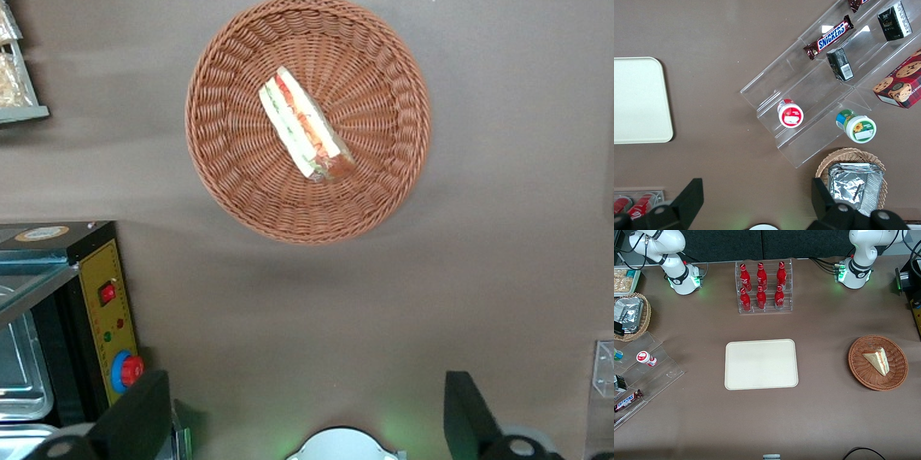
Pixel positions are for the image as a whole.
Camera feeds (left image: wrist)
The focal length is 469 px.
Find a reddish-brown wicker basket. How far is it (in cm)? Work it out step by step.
Position in the image: (379, 92)
Endpoints: (184, 119), (429, 119)
Size in the image = 429 - 184 = 245 px
Actual size ≈ 29.1 cm
Distance = focal length * actual size / size in the image = 469 * 29.1 / 245 = 55.7 cm
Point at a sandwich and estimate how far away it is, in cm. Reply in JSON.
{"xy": [303, 128], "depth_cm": 51.4}
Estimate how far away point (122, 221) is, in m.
0.655
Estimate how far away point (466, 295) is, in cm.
68.0
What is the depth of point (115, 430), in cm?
11.4
